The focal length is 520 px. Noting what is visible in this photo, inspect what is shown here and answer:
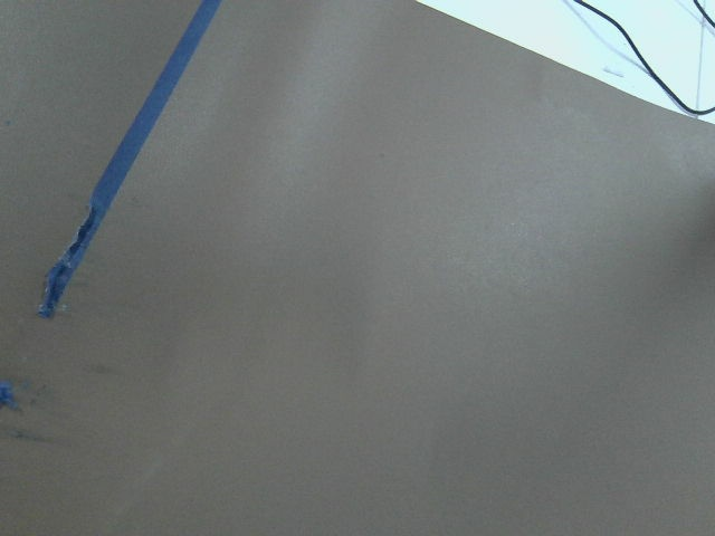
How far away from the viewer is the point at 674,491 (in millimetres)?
267

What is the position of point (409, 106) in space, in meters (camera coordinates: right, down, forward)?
(0.030, -0.097, 0.305)

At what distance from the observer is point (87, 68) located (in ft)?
0.883

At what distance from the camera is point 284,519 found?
22.5cm

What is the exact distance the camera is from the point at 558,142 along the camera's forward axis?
0.320 meters

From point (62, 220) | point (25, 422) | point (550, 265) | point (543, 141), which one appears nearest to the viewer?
point (25, 422)

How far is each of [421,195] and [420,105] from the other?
5.9 centimetres

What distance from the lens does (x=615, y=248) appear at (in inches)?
12.02

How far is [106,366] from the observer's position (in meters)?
0.228

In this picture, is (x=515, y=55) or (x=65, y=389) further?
(x=515, y=55)

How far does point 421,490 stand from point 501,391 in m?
0.064

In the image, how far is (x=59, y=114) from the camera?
0.258m

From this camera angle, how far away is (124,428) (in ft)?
0.731

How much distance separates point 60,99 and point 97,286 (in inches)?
3.97

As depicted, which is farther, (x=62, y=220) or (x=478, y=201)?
(x=478, y=201)

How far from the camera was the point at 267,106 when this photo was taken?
0.285 m

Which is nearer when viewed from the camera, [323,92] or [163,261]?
[163,261]

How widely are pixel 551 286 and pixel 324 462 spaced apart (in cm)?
15.5

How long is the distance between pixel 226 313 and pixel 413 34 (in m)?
0.208

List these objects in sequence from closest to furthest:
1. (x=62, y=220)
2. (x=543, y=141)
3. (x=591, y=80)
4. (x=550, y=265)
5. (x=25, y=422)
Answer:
(x=25, y=422), (x=62, y=220), (x=550, y=265), (x=543, y=141), (x=591, y=80)

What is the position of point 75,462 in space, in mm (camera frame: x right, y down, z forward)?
(-117, 80, 215)

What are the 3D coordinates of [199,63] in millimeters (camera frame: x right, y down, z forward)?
(-87, -114, 284)

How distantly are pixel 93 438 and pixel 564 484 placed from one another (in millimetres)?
220
